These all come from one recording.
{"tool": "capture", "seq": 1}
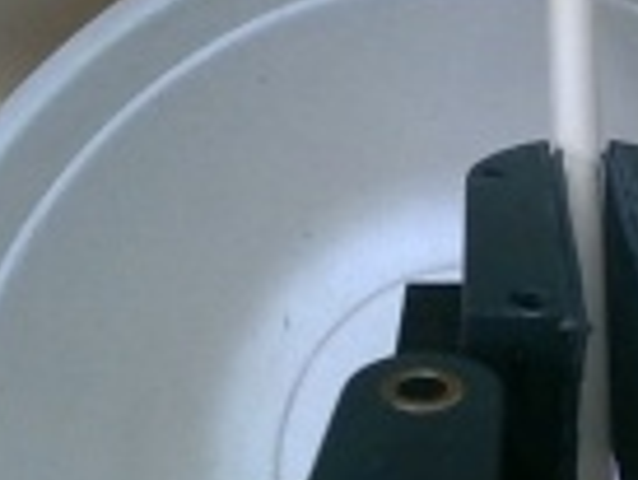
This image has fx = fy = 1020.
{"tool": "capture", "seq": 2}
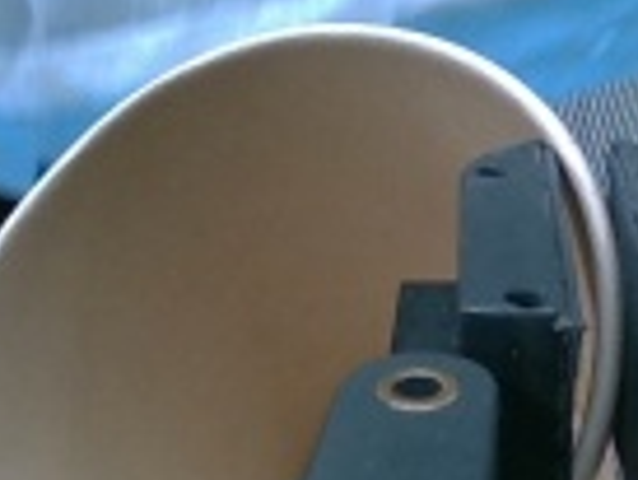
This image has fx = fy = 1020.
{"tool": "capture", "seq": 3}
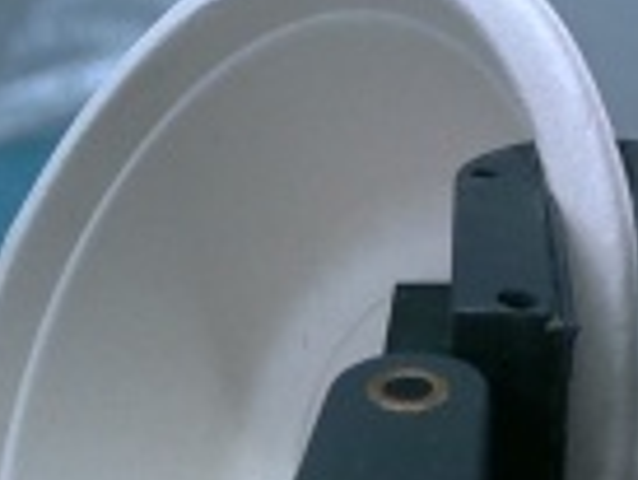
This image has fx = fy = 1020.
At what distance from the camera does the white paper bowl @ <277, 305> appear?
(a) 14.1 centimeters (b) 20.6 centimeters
b
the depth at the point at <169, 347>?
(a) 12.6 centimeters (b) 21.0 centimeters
b
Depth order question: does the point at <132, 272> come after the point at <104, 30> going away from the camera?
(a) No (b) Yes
a
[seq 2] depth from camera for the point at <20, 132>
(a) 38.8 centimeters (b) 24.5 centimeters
b
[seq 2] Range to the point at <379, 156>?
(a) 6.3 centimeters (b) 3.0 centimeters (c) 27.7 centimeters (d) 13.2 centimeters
d
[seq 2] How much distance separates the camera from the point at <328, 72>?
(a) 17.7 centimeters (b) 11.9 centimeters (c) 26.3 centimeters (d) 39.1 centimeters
b
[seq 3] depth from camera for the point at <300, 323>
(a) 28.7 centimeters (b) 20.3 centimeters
b
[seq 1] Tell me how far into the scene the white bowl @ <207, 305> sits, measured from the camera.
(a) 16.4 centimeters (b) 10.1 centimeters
a
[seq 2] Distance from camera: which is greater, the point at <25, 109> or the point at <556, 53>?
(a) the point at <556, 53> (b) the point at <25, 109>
b
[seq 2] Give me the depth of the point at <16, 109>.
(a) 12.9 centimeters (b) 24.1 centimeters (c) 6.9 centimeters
b
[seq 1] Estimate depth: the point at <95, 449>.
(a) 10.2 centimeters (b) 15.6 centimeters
b
